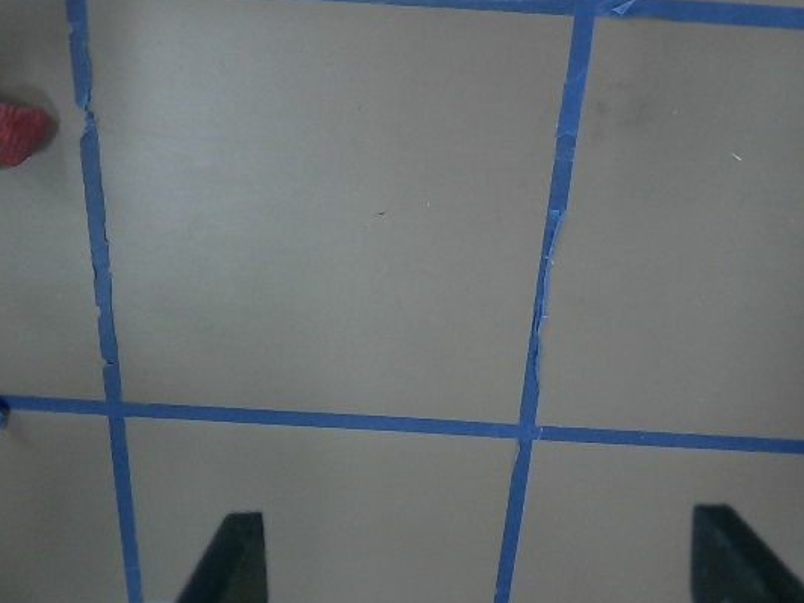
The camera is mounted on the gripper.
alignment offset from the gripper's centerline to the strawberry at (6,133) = 21 cm left / 11 cm up
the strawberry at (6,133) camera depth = 34 cm
